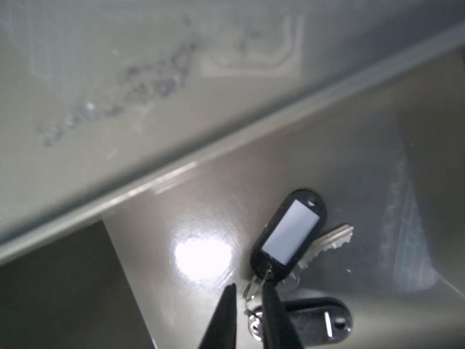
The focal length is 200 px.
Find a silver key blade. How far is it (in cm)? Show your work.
Pixel: (337, 236)
Edge pixels: (299, 260), (353, 228)
Span in the image = sqrt((353 - 299)^2 + (260 - 228)^2) = 63 px
True span ≈ 3.2 cm
Distance from the camera = focal length * true span / span in the image = 200 * 3.2 / 63 = 10.2 cm
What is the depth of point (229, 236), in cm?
11.0
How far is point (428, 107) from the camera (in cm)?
9.1
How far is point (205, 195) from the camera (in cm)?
11.0
